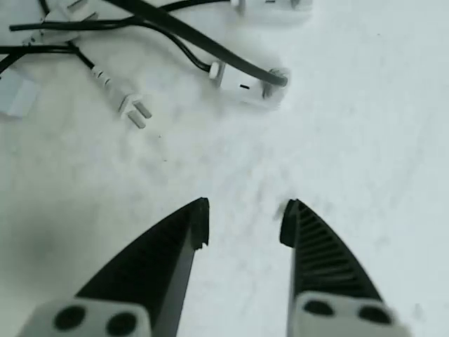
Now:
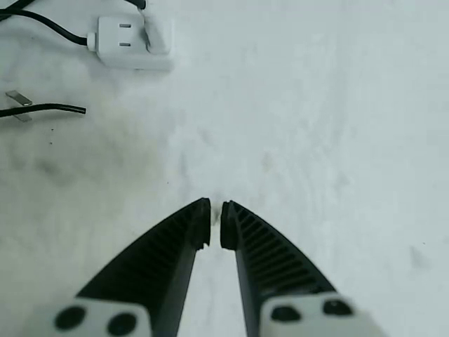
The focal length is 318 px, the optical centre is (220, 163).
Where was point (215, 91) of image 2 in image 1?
[304, 137]
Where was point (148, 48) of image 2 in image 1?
[264, 96]
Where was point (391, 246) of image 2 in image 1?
[402, 294]
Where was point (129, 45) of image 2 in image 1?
[248, 88]
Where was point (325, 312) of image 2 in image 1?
on the gripper
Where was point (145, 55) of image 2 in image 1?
[259, 99]
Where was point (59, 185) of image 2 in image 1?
[155, 182]
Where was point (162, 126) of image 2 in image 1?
[251, 155]
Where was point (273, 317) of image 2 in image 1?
on the gripper
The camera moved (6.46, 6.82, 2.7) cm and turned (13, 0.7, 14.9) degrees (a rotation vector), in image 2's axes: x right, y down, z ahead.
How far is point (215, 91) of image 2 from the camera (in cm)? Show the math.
Same point in image 1: (304, 137)
Lens distortion: small
Corrected for the turn = (304, 137) rotated by (-13, -0.7, -14.9) degrees = (300, 188)
Shift in y = 188 - 91 = 97 px
Pixels from centre = 188 - 163 = 25 px
Depth = (focal length * move down - pixels from centre * move ahead) / shift = (318 * 6.82 - 25 * 2.7) / 97 = (2168.76 - 67.5) / 97 = 2101.26 / 97 = 21.7 cm
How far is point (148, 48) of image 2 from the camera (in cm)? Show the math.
Same point in image 1: (264, 96)
Lens distortion: small
Corrected for the turn = (264, 96) rotated by (-13, -0.7, -14.9) degrees = (250, 160)
Shift in y = 160 - 48 = 112 px
Pixels from centre = 160 - 163 = -3 px
Depth = (focal length * move down - pixels from centre * move ahead) / shift = (318 * 6.82 - (-3) * 2.7) / 112 = (2168.76 - (-8.1)) / 112 = 2176.86 / 112 = 19.4 cm
